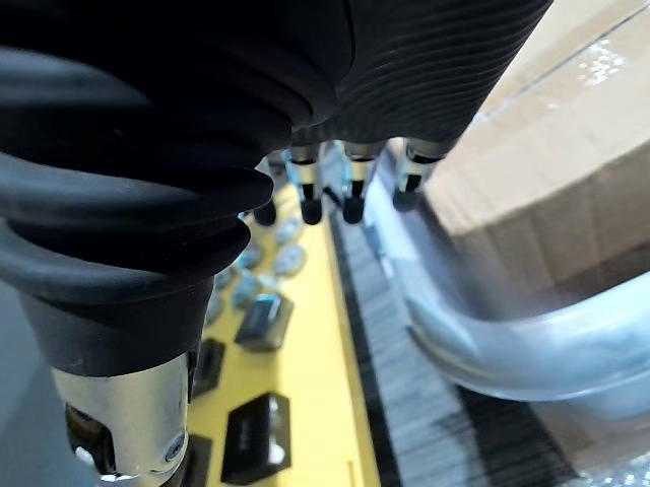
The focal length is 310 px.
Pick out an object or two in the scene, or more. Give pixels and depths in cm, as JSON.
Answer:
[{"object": "cardboard box", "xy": [548, 152], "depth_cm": 14.7}]

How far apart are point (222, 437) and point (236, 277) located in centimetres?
35.5

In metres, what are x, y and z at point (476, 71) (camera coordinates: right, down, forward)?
(0.038, -0.044, 0.073)

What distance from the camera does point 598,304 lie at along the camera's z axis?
128 millimetres

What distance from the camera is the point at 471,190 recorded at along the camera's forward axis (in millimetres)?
163

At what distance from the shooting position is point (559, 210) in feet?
0.479

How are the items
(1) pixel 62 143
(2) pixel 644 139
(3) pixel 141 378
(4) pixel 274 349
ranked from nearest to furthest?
(1) pixel 62 143, (3) pixel 141 378, (2) pixel 644 139, (4) pixel 274 349

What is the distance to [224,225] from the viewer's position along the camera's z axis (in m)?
0.066

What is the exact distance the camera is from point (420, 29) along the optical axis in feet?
0.198

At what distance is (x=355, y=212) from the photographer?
0.494 feet

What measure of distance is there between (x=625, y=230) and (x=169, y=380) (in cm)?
20.6

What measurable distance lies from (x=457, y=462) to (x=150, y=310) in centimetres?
57.6

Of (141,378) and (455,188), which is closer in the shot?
(141,378)

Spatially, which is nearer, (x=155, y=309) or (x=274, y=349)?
(x=155, y=309)

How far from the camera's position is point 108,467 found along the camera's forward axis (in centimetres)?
7.5

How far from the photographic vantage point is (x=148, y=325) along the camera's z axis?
0.205 feet

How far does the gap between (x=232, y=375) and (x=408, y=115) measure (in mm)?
613

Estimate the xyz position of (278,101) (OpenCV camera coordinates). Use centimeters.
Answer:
(-0.7, -2.9, 5.7)
